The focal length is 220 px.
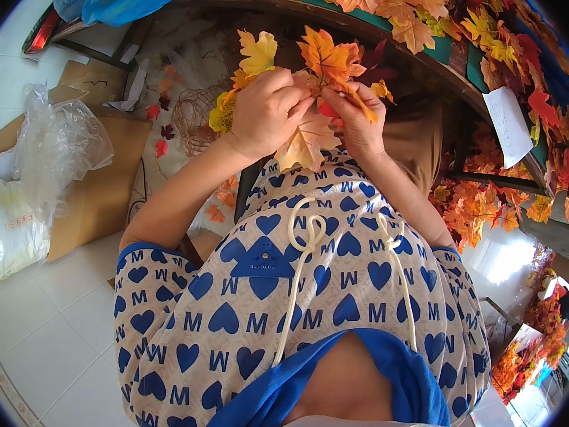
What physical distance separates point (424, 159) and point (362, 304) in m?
0.416

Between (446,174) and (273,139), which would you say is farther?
(446,174)

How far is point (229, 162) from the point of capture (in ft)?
0.847

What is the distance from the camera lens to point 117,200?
1.001m

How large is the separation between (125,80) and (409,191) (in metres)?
1.704

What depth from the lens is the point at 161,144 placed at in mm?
1031

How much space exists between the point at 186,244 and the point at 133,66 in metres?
1.533

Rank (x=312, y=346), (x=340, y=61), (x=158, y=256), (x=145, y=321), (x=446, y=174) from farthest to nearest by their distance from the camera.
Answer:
(x=446, y=174), (x=158, y=256), (x=340, y=61), (x=145, y=321), (x=312, y=346)

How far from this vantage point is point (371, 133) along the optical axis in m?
0.257

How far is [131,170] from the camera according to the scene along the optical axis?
3.419 feet

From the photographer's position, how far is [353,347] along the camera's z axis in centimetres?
15.7

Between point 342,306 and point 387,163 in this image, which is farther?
point 387,163

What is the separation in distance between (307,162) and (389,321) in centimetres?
22.3

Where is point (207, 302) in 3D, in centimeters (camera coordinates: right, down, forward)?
(-7.0, 8.1, 18.0)

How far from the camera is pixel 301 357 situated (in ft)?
0.438

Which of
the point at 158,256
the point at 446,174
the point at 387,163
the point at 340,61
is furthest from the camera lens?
the point at 446,174

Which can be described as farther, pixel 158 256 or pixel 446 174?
pixel 446 174

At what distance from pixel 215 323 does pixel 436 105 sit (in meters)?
0.717

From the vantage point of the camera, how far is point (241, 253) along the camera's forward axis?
0.694 feet

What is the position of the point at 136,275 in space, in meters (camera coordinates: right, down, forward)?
(-0.171, 0.072, 0.205)

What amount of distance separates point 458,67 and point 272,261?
419 millimetres

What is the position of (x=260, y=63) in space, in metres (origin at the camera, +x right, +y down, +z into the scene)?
(-0.034, -0.223, 0.270)

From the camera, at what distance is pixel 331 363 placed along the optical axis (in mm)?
147
